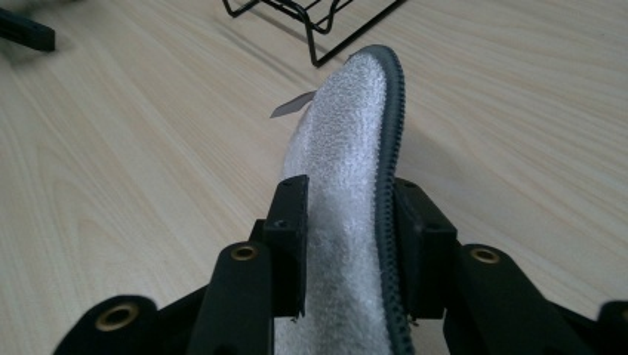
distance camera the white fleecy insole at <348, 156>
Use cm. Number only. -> 9.9
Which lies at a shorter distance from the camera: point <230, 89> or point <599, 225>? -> point <599, 225>
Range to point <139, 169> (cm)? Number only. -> 20.7
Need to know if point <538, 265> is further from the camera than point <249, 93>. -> No.
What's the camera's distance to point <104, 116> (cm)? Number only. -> 23.7
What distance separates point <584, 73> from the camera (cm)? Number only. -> 19.8
